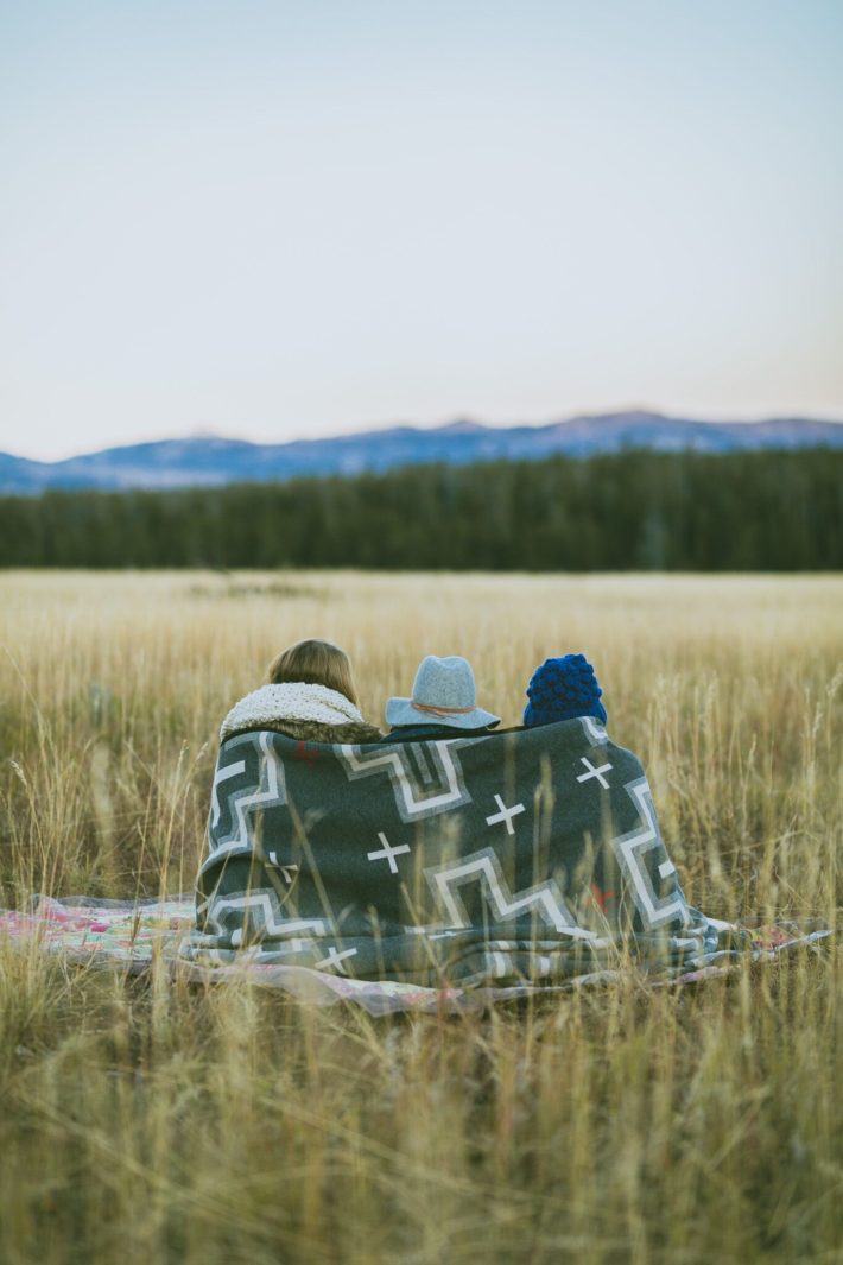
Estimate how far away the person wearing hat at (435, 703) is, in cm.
326.8
